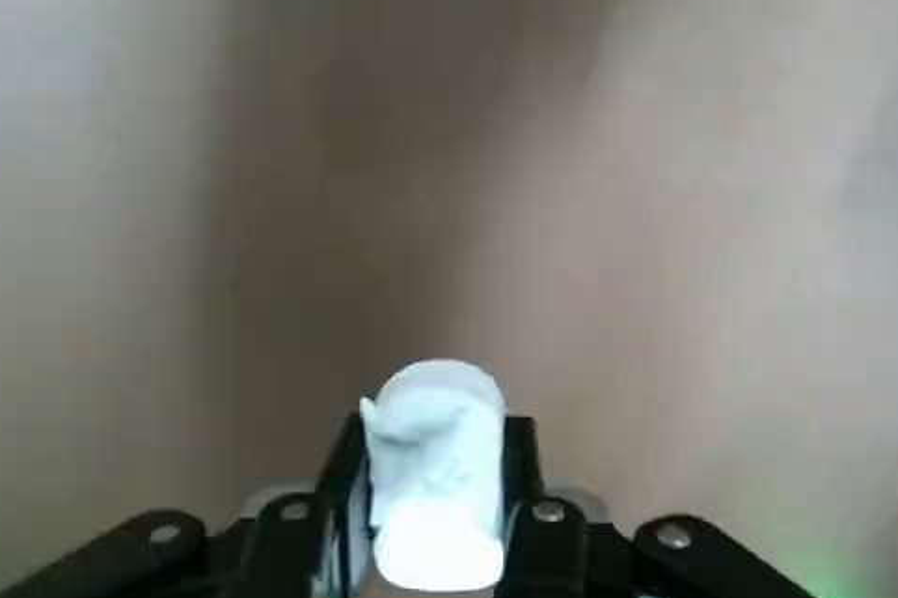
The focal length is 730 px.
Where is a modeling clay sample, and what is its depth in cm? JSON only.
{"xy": [438, 477], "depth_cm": 13.6}
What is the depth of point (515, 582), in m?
0.08
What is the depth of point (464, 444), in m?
0.14
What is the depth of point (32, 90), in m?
0.31
